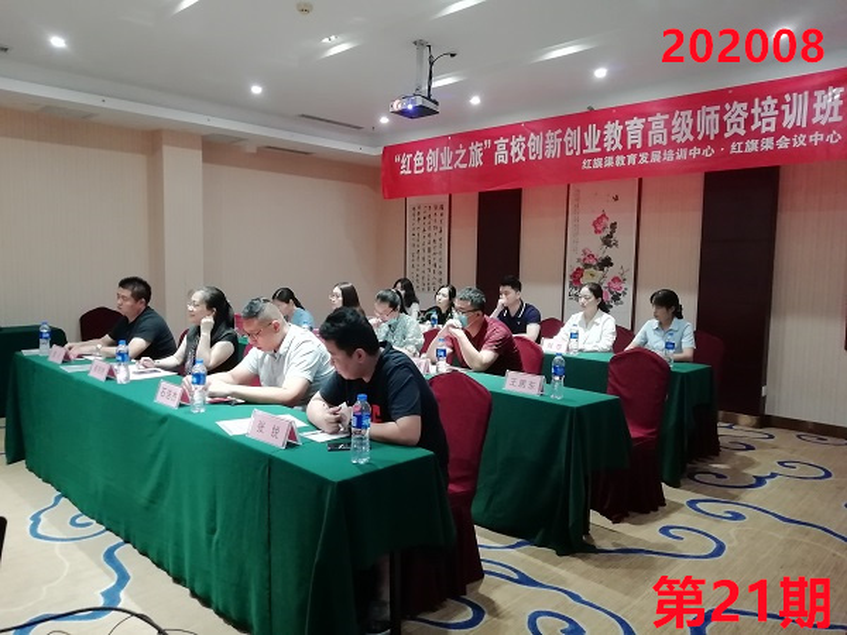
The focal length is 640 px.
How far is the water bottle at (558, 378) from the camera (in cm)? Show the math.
Edge pixels: (559, 352), (556, 399)
True size: about 24.2 cm
Size in pixels = sqrt((559 - 556)^2 + (399 - 352)^2) = 47 px
Depth = focal length * true size / size in pixels = 640 * 24.2 / 47 = 329.5 cm
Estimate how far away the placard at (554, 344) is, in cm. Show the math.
Edge pixels: (541, 344), (568, 344)
True size: about 21.3 cm
Size in pixels = 568 - 541 = 27 px
Depth = focal length * true size / size in pixels = 640 * 21.3 / 27 = 504.9 cm
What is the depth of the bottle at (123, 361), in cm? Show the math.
Edge pixels: (122, 340), (122, 383)
True size: about 24.2 cm
Size in pixels = 383 - 340 = 43 px
Depth = focal length * true size / size in pixels = 640 * 24.2 / 43 = 360.2 cm
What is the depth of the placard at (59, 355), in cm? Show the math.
Edge pixels: (47, 358), (74, 358)
True size: about 17.4 cm
Size in pixels = 74 - 47 = 27 px
Depth = focal length * true size / size in pixels = 640 * 17.4 / 27 = 412.4 cm
